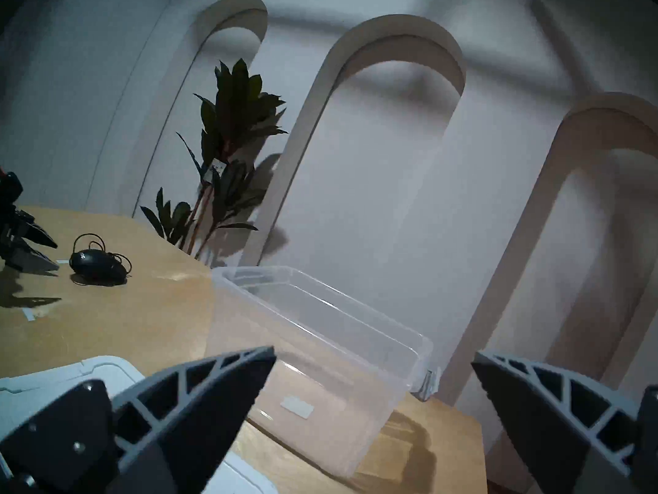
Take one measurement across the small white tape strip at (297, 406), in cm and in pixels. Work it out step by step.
Physical span ≈ 3.6 cm
Opposite edges: (284, 399), (311, 413)
Span in pixels = sqrt((311 - 284)^2 + (413 - 399)^2) = 30 px
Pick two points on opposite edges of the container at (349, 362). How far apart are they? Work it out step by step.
Physical span ≈ 23.2 cm
Opposite edges: (261, 427), (336, 290)
Span in pixels = sqrt((336 - 261)^2 + (427 - 290)^2) = 156 px
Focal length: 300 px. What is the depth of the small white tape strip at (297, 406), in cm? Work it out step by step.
Depth = focal length * physical span / span in pixels = 300 * 3.6 / 30 = 36.0 cm
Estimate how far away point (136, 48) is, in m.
1.868
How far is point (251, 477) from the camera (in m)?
0.270
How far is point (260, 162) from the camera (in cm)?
166.8
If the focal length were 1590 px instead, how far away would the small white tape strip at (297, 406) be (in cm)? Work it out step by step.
Depth = focal length * physical span / span in pixels = 1590 * 3.6 / 30 = 190.8 cm
